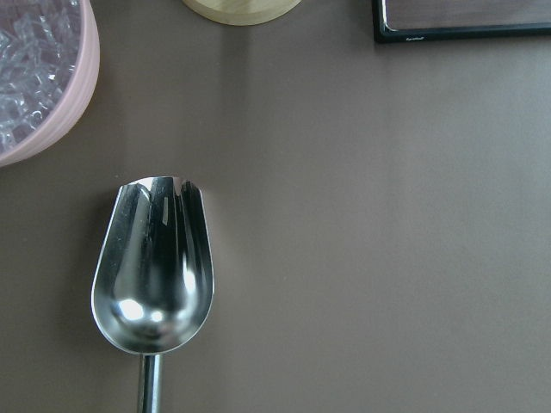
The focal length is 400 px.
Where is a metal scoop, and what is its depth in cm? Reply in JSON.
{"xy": [152, 275], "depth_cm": 33.4}
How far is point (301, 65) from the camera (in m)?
0.37
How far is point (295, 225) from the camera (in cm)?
36.4
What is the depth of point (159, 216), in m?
0.34
